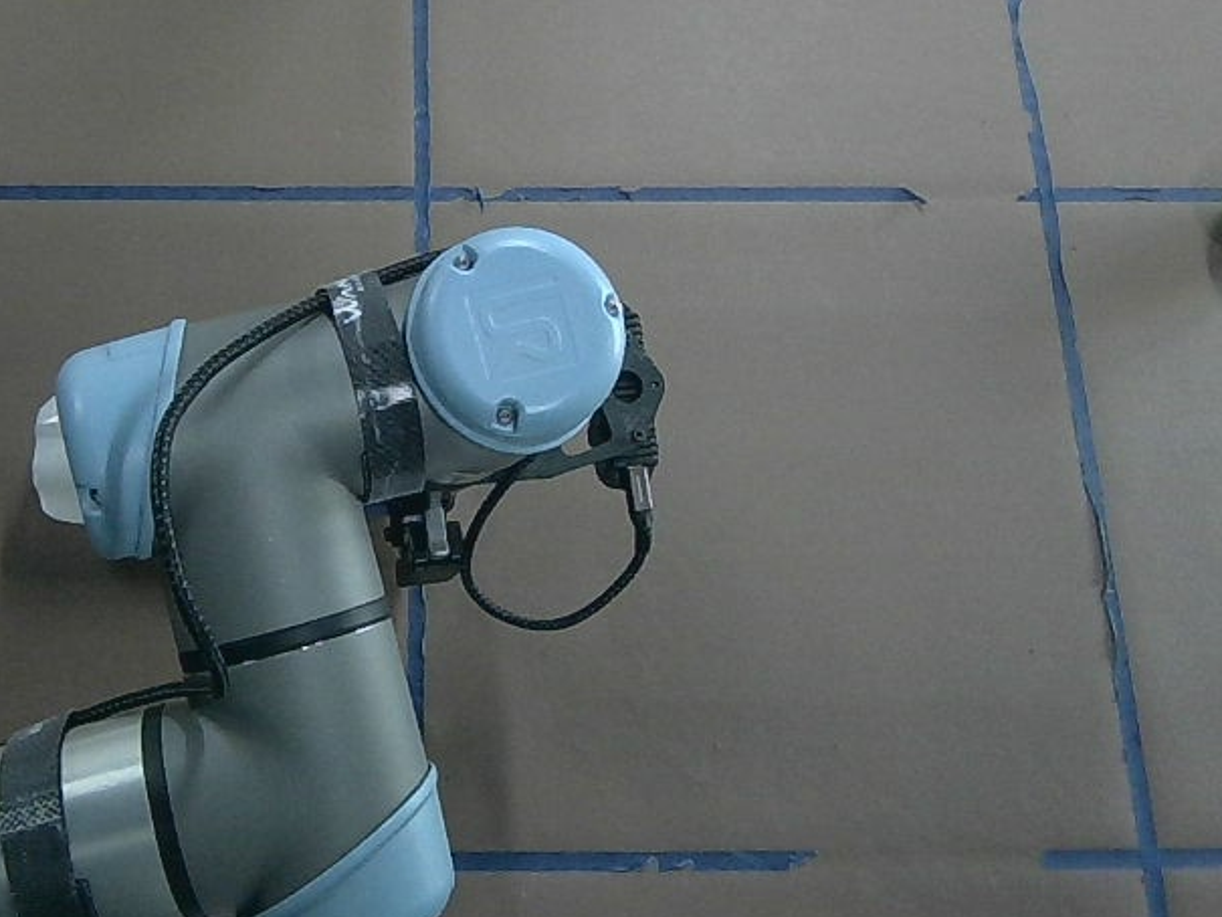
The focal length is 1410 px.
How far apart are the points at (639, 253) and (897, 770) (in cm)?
33.8
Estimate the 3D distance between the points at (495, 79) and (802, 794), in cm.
48.0
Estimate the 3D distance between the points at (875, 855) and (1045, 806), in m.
0.098
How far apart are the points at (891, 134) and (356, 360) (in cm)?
56.0
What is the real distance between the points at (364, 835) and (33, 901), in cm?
10.7
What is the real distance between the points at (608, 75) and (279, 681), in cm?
57.5
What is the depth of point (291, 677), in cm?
46.3
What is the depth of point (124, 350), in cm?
48.1
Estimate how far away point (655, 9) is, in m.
0.943
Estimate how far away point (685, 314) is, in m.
0.866
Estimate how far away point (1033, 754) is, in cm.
77.8
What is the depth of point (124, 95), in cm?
92.7
